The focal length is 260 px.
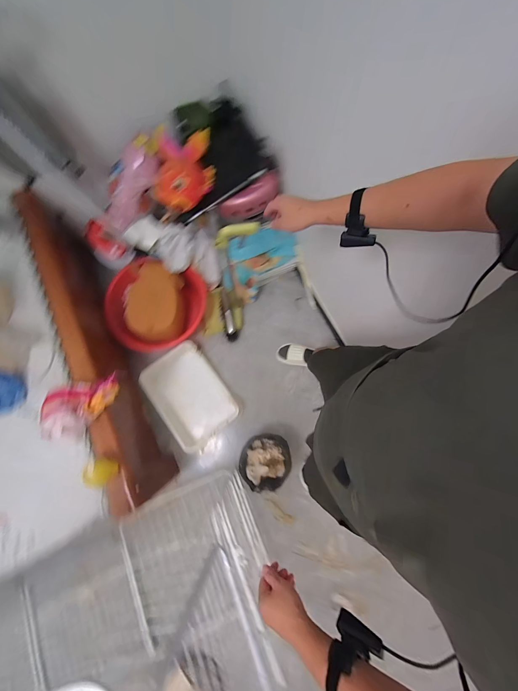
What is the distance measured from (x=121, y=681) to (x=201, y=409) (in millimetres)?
1100

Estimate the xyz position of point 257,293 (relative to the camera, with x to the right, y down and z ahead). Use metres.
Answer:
(-0.008, -0.313, 1.549)

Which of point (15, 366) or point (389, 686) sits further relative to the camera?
point (15, 366)

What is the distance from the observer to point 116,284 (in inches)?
57.70

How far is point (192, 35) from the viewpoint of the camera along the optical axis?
0.999 m

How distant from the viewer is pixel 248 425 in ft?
4.871

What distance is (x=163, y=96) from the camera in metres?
1.319

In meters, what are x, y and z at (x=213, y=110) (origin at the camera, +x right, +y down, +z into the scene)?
(-0.235, -1.242, 1.335)

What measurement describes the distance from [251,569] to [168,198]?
161.1 centimetres

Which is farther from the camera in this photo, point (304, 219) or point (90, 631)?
point (90, 631)

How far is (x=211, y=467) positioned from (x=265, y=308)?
94.4cm

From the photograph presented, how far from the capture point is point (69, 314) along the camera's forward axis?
120.0 cm

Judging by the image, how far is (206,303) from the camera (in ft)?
5.255

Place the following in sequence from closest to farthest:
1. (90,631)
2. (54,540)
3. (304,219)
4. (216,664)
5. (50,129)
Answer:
1. (304,219)
2. (54,540)
3. (50,129)
4. (90,631)
5. (216,664)

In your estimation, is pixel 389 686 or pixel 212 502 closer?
pixel 389 686

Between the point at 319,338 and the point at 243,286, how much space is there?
0.562 m

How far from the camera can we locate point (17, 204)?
131.6 cm

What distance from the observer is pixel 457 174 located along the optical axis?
1.199ft

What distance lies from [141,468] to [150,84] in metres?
1.889

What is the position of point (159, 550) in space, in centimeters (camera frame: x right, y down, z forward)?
(-46.9, 96.8, 127.2)

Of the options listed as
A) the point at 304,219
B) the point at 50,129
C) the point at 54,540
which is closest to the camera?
the point at 304,219

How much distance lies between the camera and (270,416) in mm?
1512

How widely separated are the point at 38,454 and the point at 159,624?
0.954m
